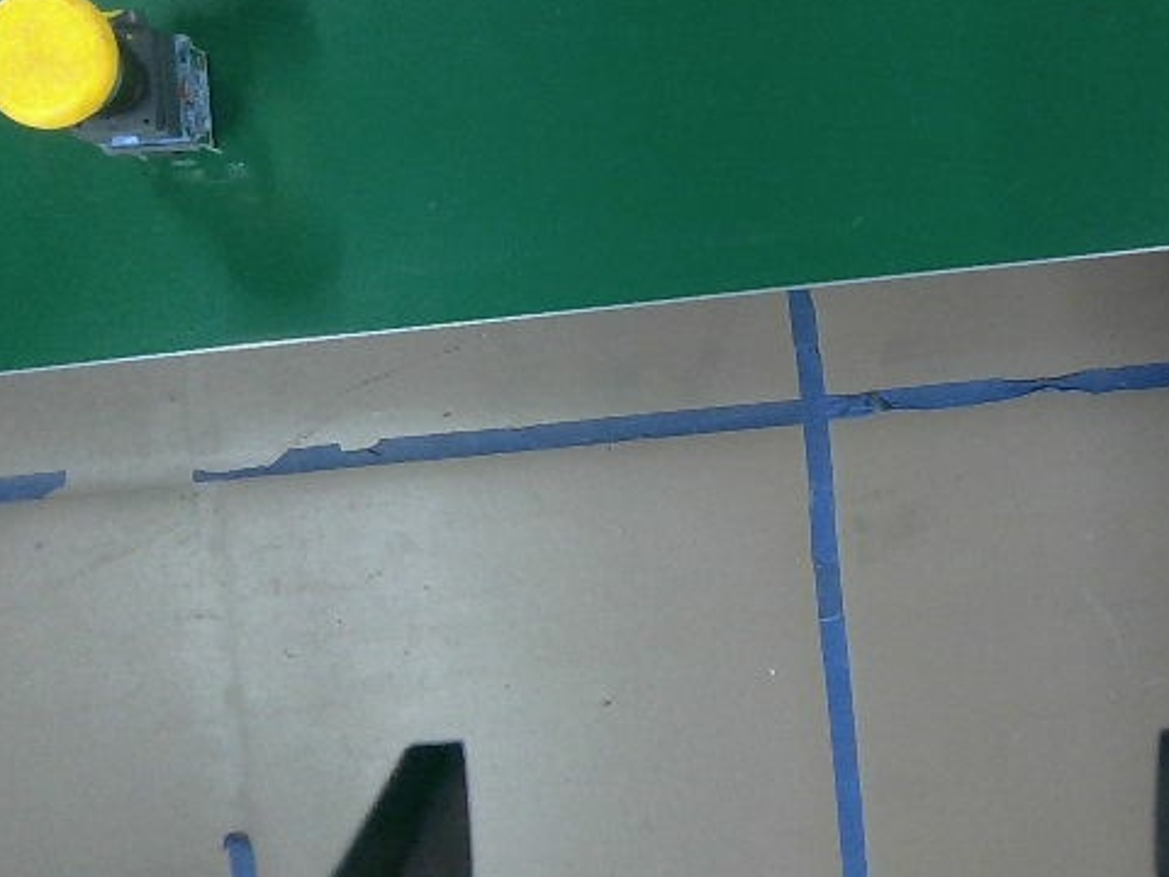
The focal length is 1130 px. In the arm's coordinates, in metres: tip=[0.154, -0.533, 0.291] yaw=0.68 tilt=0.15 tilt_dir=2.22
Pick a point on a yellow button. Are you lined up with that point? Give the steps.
Yellow button: at (47, 54)
Going straight down, the gripper lands at: (752, 528)
Gap right in the picture: about -0.197 m
Gap up in the picture: about 0.153 m
Picture right, in the arm's axes = (cos(yaw), sin(yaw)) = (cos(0.68), sin(0.68)) = (0.778, 0.629)
Picture up, in the arm's axes = (-sin(yaw), cos(yaw)) = (-0.629, 0.778)
Move = gap right * picture right + gap up * picture up = -0.197 * (0.778, 0.629) + 0.153 * (-0.629, 0.778) = (-0.250, -0.005) m
New position = tip + move = (0.154, -0.533) + (-0.250, -0.005) = (-0.096, -0.538) m
Length of the move = sqrt((-0.250)^2 + (-0.005)^2) = 0.250 m
Lined up (within 0.02 m)? 0.250 >= 0.02, so no
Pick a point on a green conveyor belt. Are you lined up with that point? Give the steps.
Green conveyor belt: at (1114, 30)
Going straight down, the gripper lands at: (752, 528)
Gap right in the picture: about 0.123 m
Gap up in the picture: about 0.173 m
Picture right, in the arm's axes = (cos(yaw), sin(yaw)) = (cos(0.68), sin(0.68)) = (0.778, 0.629)
Picture up, in the arm's axes = (-sin(yaw), cos(yaw)) = (-0.629, 0.778)
Move = gap right * picture right + gap up * picture up = 0.123 * (0.778, 0.629) + 0.173 * (-0.629, 0.778) = (-0.013, 0.212) m
New position = tip + move = (0.154, -0.533) + (-0.013, 0.212) = (0.141, -0.321) m
Length of the move = sqrt((-0.013)^2 + 0.212^2) = 0.212 m
Lined up (within 0.02 m)? 0.212 >= 0.02, so no
